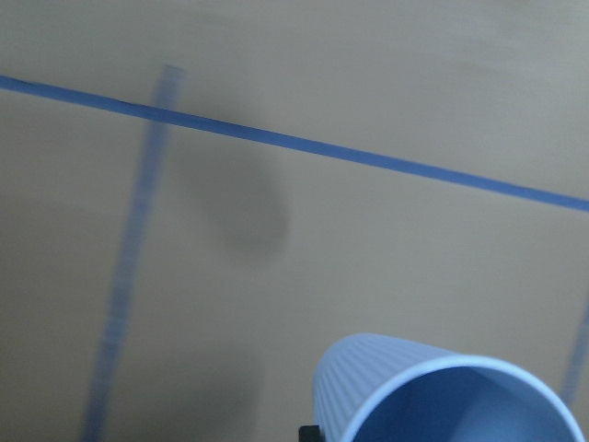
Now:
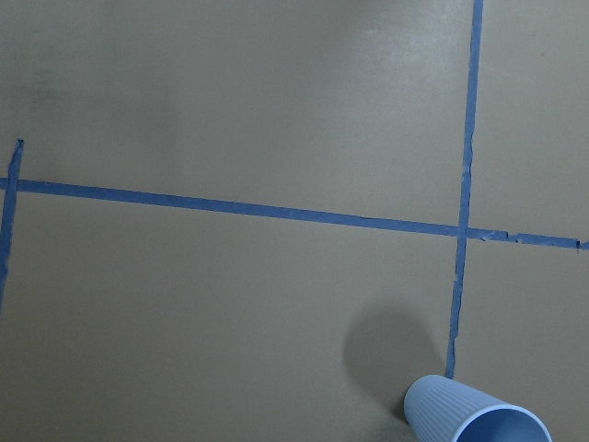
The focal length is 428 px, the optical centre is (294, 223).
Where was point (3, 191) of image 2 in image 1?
[151, 121]
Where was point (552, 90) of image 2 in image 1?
out of view
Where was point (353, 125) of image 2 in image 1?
[527, 82]
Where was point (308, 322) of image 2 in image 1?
[450, 293]
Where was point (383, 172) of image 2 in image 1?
[551, 139]
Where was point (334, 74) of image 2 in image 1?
[514, 21]
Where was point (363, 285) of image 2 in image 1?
[513, 260]
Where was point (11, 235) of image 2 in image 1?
[156, 169]
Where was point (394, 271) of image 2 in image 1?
[547, 248]
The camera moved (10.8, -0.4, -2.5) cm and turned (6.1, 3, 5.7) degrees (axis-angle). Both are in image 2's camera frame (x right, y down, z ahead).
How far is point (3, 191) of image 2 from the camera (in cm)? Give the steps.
In image 1: (151, 121)
Lens distortion: small
Without the rotation = (151, 121) rotated by (-6.1, -3, -5.7) degrees = (121, 182)
Parallax in x = 121 − 3 = 118 px
Pixels from centre = 121 − 294 = -173 px
Depth = (focal length × move right − pixels from centre × move ahead) ÷ parallax = (428 × 10.8 − (-173) × (-2.5)) ÷ 118 = (4622.4 − 432.5) ÷ 118 = 4189.9 ÷ 118 = 35.5 cm
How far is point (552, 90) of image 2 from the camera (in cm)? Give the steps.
In image 1: out of view, so can't triangulate
Depth ≈ 42.9 cm
